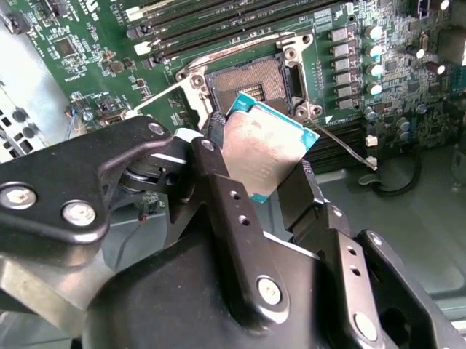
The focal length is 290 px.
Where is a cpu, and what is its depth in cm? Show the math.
Position in the image: (265, 145)
Edges: (223, 128), (291, 170)
Size in the image = sqrt((291 - 223)^2 + (170 - 128)^2) = 80 px
True size ≈ 4.2 cm
Depth = focal length * true size / size in the image = 290 * 4.2 / 80 = 15.2 cm
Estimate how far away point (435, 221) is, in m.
0.196
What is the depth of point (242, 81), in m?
0.217
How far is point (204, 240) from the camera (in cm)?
7.4
